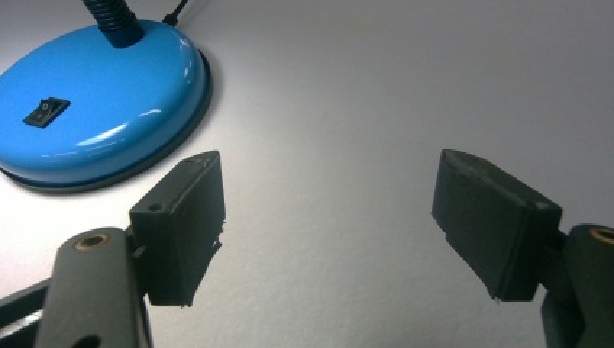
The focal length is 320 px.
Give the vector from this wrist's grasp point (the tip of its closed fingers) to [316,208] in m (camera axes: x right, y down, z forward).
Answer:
(-0.004, 0.011, 0.047)

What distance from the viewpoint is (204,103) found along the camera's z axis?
20.3cm

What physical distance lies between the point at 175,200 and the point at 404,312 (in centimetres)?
10.5

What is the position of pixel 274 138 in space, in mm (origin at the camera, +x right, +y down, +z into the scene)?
(-19, -21, 187)

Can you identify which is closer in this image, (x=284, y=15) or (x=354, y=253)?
(x=354, y=253)

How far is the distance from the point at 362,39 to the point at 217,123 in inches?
4.89

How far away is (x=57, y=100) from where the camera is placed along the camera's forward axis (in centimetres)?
18.4

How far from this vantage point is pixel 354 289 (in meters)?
0.136

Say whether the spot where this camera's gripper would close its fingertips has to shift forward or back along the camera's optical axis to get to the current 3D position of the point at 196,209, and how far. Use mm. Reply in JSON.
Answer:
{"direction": "back", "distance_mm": 34}

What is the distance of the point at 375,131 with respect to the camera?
0.184 meters

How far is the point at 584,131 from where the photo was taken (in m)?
0.174

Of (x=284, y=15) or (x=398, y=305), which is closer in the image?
(x=398, y=305)

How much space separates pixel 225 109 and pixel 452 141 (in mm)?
140

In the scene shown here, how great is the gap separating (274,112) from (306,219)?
0.255ft

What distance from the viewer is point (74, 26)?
10.98 inches

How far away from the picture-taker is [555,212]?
66 mm

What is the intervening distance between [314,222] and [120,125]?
119mm

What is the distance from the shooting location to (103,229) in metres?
0.069

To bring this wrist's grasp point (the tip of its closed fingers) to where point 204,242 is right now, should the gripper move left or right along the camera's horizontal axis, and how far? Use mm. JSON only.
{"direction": "left", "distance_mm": 36}

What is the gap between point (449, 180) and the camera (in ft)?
0.298

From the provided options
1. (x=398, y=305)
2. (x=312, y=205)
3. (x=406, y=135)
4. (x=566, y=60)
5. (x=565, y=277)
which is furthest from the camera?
(x=566, y=60)

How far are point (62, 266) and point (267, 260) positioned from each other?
0.095 metres

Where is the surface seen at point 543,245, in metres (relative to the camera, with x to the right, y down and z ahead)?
(0.052, 0.016, 0.069)

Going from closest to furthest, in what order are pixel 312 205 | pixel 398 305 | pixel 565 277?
pixel 565 277 → pixel 398 305 → pixel 312 205

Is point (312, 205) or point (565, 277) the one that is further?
point (312, 205)

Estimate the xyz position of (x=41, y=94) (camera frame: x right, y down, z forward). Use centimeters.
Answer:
(-16.1, -4.8, 18.9)

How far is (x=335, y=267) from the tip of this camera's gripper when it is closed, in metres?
0.047
